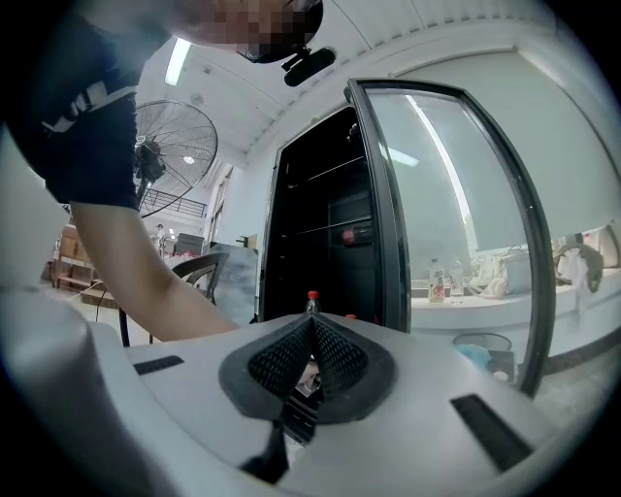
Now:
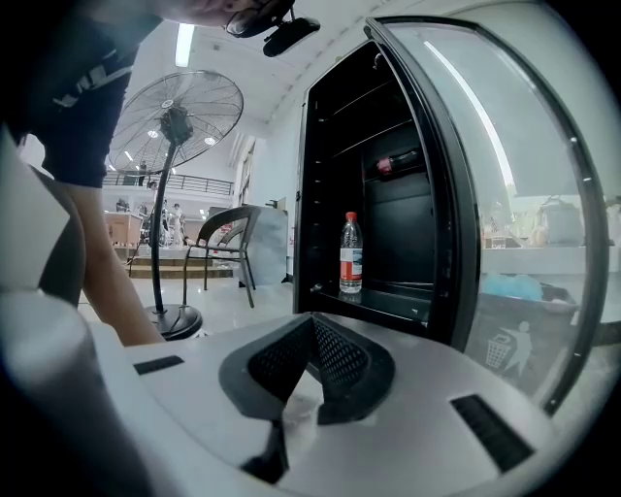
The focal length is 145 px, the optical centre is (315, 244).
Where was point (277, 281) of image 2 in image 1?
[245, 322]
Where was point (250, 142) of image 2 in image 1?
[228, 167]
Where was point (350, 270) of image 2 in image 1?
hidden
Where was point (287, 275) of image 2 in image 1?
[255, 315]
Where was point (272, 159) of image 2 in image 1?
[246, 192]
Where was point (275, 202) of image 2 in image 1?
[245, 238]
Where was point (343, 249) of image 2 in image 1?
hidden
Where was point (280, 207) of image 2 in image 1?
[251, 244]
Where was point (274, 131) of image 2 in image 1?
[251, 164]
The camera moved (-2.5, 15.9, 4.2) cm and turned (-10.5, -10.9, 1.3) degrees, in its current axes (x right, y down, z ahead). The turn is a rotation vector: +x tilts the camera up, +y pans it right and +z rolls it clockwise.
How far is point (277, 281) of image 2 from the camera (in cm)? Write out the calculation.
Match in image 1: (245, 322)
Lens distortion: too large to triangulate
Depth by eye ~ 157.7 cm
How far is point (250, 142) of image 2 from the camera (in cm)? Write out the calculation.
Match in image 1: (228, 167)
Lens distortion: too large to triangulate
Depth by eye ~ 450.2 cm
